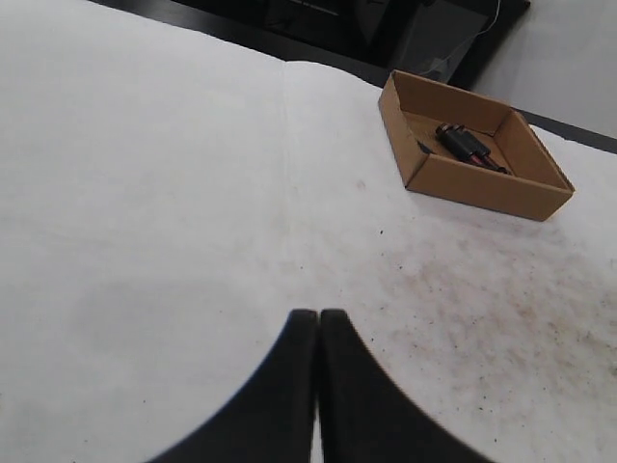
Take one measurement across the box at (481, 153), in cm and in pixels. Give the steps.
Actual size ≈ 17.9 cm
Edge pixels: (385, 124), (566, 179)
Apparent size = √((566 - 385)² + (179 - 124)²) = 189 px
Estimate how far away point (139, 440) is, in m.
0.202
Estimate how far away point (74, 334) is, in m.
0.226
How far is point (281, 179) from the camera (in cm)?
36.3
